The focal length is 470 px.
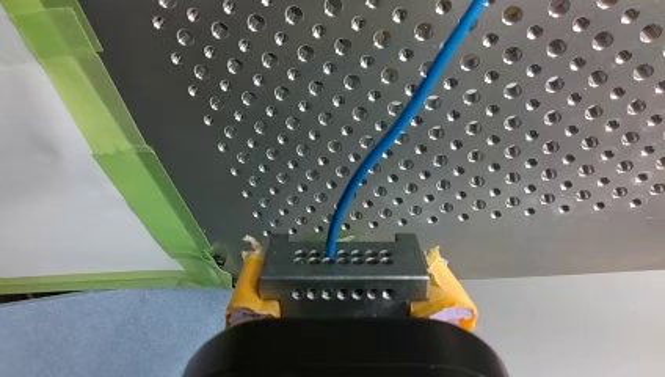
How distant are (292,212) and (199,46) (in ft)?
0.421

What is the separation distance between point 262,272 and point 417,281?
3.8cm

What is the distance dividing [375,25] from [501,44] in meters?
0.062

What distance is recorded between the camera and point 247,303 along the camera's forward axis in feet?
0.375

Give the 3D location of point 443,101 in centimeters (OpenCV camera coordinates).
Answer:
(5.9, -5.4, 25.6)

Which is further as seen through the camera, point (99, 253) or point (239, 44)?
point (99, 253)

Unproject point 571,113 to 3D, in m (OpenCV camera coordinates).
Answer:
(0.126, -0.046, 0.251)

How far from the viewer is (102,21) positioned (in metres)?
0.247

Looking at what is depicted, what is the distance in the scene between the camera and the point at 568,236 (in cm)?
31.5

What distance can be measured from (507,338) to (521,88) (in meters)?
0.265

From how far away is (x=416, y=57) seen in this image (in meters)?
0.240

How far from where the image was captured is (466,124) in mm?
264

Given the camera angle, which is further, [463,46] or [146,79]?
[146,79]

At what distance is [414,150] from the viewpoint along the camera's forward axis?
0.281 meters

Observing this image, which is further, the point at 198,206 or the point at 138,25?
the point at 198,206

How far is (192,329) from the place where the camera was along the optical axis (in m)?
0.472

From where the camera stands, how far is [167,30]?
9.70 inches
